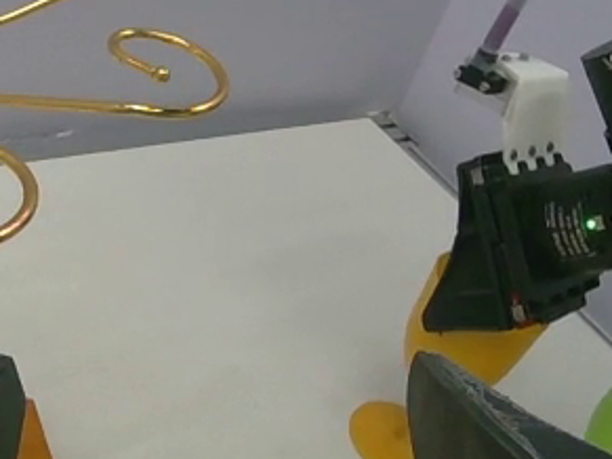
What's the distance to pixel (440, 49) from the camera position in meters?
1.048 m
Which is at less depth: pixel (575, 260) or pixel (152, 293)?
Pixel (575, 260)
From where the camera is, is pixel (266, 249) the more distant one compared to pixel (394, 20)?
No
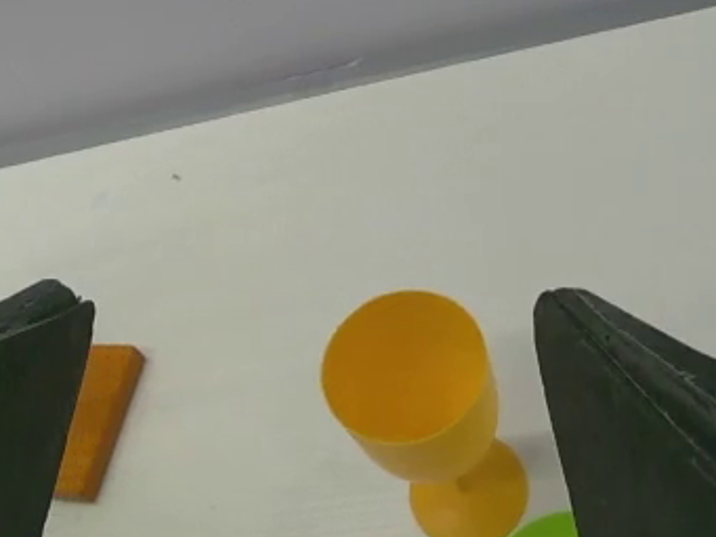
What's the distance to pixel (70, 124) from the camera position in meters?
0.889 m
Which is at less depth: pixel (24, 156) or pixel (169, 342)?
Pixel (169, 342)
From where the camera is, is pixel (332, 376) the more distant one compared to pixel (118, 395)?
No
